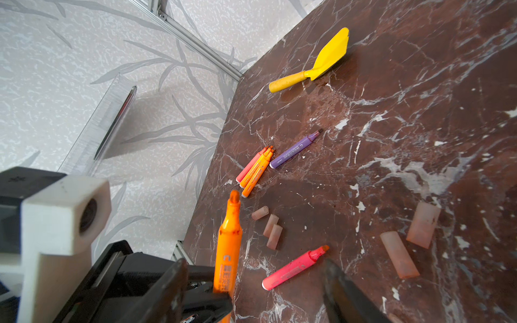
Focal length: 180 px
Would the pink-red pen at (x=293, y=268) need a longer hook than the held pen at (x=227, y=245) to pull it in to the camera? yes
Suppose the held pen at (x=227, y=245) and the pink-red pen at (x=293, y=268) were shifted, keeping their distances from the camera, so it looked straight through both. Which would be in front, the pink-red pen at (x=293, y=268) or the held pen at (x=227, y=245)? the held pen
